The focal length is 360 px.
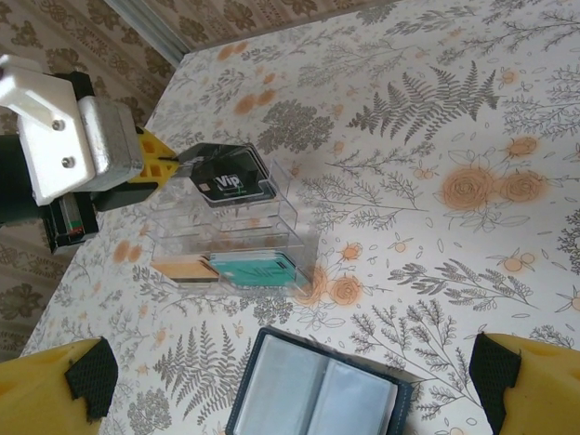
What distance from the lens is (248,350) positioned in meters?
0.371

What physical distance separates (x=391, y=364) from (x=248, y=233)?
22.1 centimetres

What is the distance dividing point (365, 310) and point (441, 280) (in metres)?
0.070

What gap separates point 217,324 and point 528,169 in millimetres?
339

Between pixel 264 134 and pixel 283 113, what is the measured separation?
0.038 meters

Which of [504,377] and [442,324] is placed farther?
[442,324]

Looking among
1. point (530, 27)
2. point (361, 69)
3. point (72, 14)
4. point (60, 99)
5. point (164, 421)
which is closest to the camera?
point (60, 99)

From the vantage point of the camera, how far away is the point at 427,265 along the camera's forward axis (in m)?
0.311

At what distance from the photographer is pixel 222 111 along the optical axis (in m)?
0.595

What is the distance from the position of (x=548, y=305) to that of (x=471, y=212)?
91 mm

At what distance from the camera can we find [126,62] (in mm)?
753

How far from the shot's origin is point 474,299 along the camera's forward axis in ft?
0.918

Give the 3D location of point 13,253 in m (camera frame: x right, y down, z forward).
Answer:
(-0.495, 0.064, 0.642)

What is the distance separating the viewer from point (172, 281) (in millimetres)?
481

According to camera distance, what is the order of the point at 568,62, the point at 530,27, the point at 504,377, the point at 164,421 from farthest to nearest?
the point at 164,421
the point at 530,27
the point at 568,62
the point at 504,377

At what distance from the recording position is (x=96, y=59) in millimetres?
706

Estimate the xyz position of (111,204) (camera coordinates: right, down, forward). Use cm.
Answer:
(-13.3, -0.9, 26.7)

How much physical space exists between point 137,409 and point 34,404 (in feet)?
1.382

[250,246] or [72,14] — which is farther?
[72,14]

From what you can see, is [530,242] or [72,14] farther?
[72,14]

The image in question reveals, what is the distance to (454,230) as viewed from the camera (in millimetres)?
310

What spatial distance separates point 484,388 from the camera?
8.9 centimetres

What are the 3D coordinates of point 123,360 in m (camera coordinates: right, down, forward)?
(-0.216, 0.185, 0.468)
